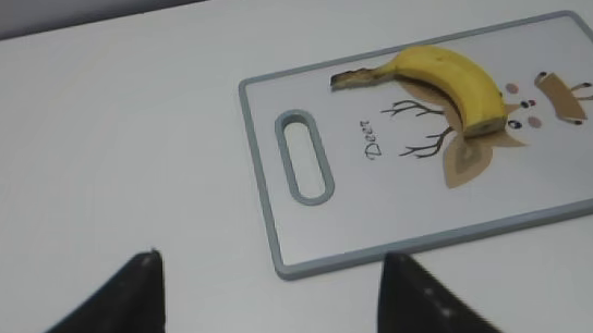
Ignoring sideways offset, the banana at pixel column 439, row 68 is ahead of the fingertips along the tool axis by 401 mm.
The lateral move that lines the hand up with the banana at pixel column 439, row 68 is 165 mm to the right.
